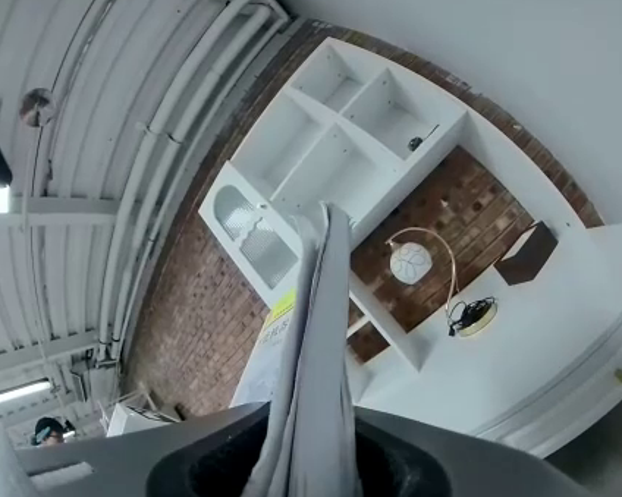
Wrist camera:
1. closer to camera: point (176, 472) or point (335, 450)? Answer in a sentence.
That's point (176, 472).
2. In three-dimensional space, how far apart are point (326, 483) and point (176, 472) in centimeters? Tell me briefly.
approx 5.2cm
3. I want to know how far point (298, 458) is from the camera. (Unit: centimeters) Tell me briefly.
Maybe 5.8cm.
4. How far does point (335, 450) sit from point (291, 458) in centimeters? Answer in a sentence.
The distance is about 1.7cm.
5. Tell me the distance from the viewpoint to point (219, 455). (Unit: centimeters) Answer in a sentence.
It's about 5.0cm away.
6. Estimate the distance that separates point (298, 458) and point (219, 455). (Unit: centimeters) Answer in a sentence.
It comes to 2.8cm.
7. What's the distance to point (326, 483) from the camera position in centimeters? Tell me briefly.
Roughly 5.2cm.
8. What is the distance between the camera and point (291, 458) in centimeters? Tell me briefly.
Approximately 5.9cm.
